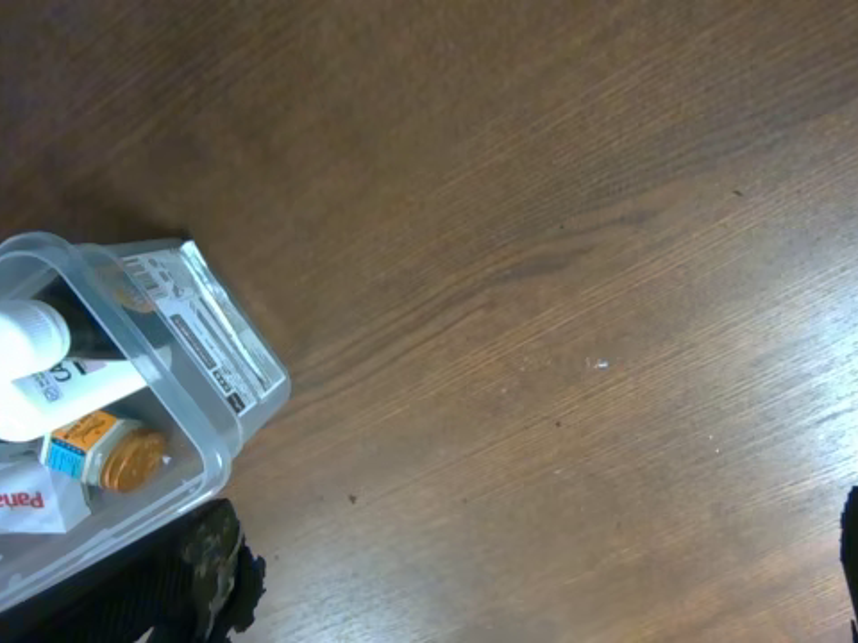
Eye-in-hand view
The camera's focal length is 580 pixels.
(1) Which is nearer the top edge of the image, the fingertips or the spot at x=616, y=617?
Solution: The fingertips are nearer the top of the image than the spot at x=616, y=617.
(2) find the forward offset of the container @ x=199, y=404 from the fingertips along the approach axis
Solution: Looks like 141 mm.
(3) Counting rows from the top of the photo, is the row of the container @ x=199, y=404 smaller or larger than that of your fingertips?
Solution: The row number is smaller for the container @ x=199, y=404.
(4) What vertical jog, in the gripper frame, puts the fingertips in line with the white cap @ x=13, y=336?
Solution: For the arm to point straight at the white cap @ x=13, y=336, its up/down shift in the gripper frame is 28 mm down.
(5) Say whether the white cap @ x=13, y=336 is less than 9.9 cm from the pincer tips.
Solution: nope
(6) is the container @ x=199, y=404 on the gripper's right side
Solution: nope
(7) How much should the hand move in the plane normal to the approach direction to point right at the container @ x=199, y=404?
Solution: It's 140 mm left and 67 mm down in the gripper's frame.
